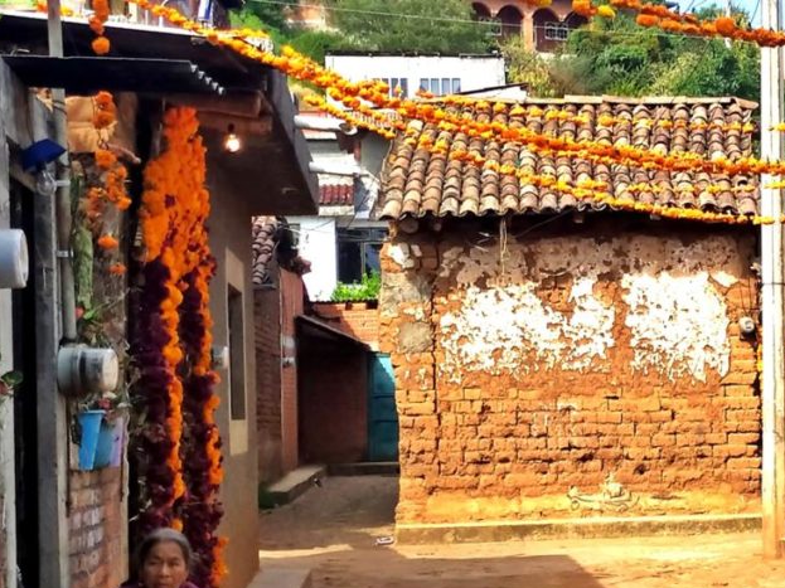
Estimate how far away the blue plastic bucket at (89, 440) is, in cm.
601.6
